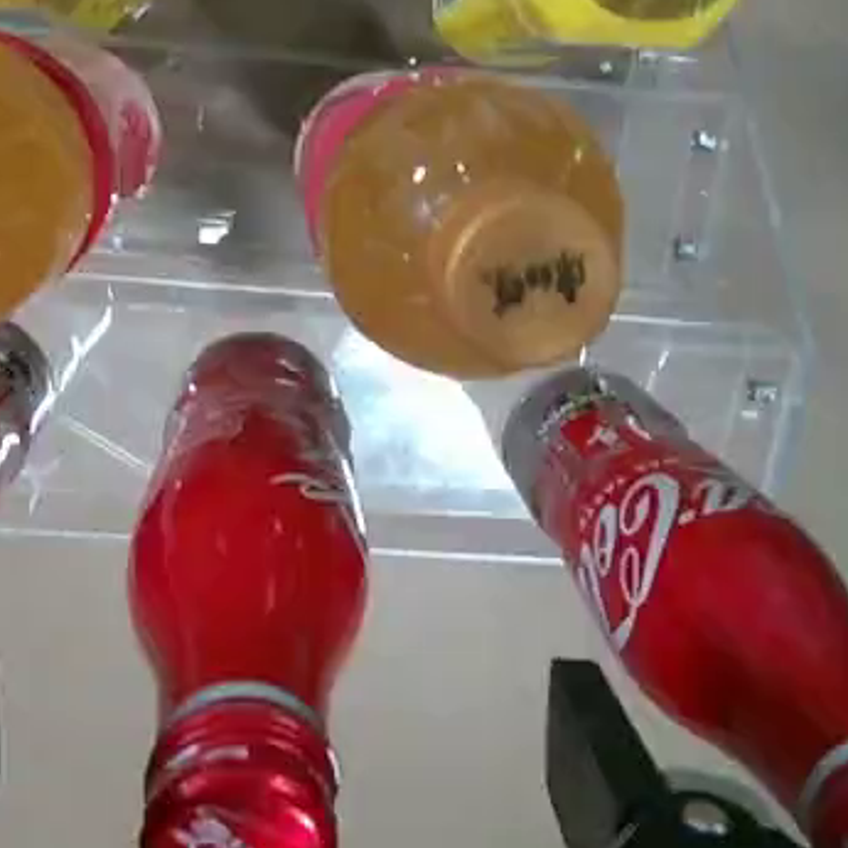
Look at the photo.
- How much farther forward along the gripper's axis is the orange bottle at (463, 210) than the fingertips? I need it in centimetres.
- 1.0 centimetres.
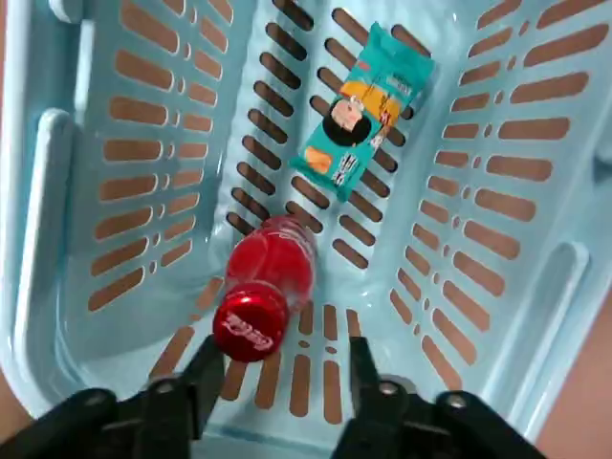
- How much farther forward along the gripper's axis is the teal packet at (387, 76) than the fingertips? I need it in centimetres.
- 12.4 centimetres.
